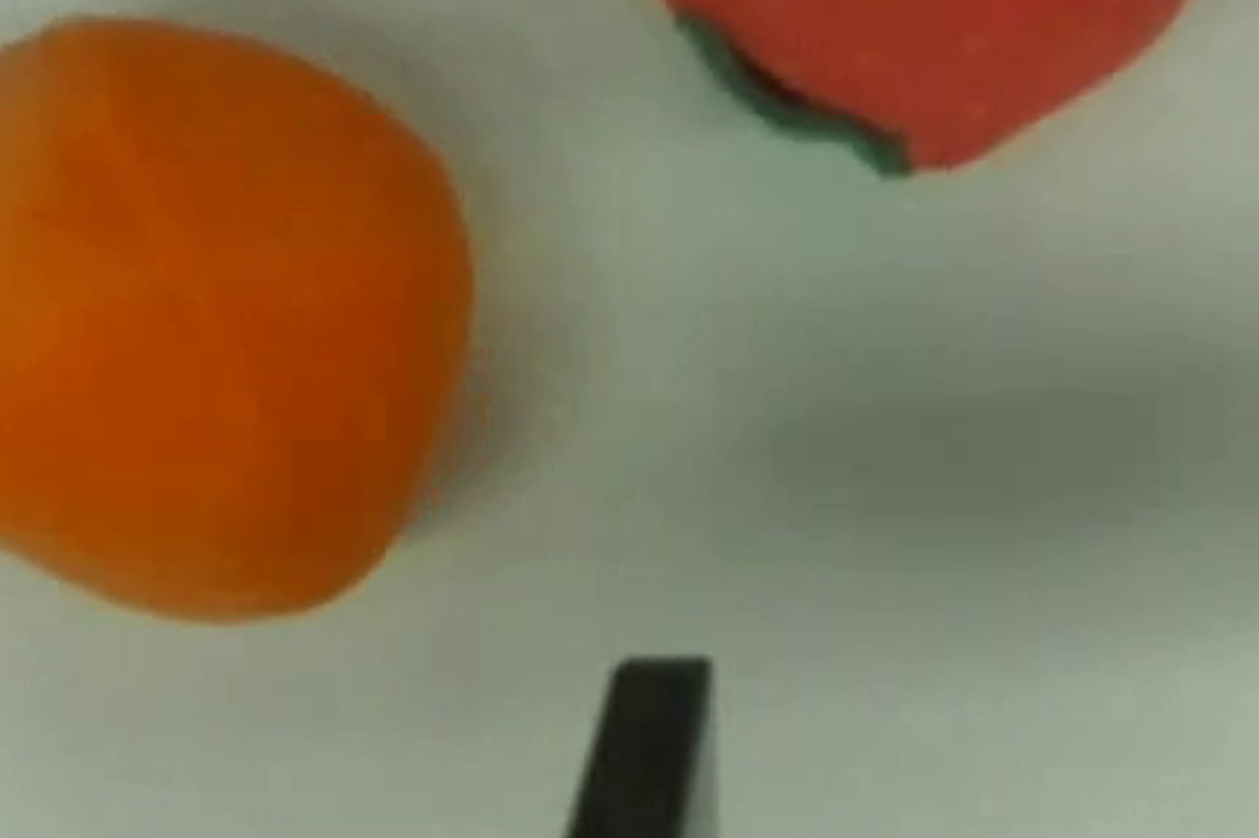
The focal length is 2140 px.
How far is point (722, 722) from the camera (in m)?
0.233
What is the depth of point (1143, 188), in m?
0.230
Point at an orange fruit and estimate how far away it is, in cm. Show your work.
Location: (167, 316)
Endpoints: (71, 583), (251, 43)
Size in pixels = sqrt((251 - 71)**2 + (583 - 43)**2) = 569 px
Physical size ~ 5.3 cm
Depth = focal length * physical size / size in pixels = 2140 * 5.3 / 569 = 19.9 cm
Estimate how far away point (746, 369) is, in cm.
23.1
